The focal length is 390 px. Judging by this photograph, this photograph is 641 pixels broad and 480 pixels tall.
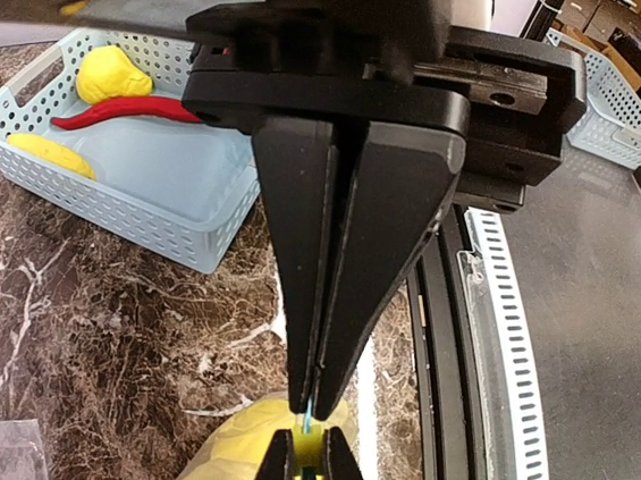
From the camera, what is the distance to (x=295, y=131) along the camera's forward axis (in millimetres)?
81

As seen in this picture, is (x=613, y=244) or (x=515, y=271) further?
(x=613, y=244)

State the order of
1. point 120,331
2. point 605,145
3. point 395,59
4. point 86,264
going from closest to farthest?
point 395,59, point 120,331, point 86,264, point 605,145

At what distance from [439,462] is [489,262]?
20.1cm

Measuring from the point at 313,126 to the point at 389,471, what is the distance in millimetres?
269

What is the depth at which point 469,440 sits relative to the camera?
0.910 ft

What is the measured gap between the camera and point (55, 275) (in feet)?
0.92

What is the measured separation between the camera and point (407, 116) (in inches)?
2.93

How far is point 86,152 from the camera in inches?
13.93

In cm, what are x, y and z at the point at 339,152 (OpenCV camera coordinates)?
(0.4, -1.9, 8.4)

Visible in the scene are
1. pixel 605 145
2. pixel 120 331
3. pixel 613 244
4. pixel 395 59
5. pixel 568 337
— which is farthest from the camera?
pixel 605 145

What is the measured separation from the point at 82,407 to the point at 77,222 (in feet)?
0.56

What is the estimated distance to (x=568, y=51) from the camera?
68 mm

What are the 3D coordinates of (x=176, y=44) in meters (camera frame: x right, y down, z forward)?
(-0.153, -0.211, 0.363)

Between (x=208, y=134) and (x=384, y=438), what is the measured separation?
1.098 feet

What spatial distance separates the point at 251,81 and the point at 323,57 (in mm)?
18

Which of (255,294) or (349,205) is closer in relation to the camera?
(349,205)

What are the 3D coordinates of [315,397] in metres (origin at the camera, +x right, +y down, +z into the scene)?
(-0.001, 0.042, 0.097)

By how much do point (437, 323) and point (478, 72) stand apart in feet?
0.92

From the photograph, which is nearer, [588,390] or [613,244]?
[588,390]

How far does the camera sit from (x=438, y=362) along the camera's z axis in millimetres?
308

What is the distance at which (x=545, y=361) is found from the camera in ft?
1.06

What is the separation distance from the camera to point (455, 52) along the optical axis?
7.7cm
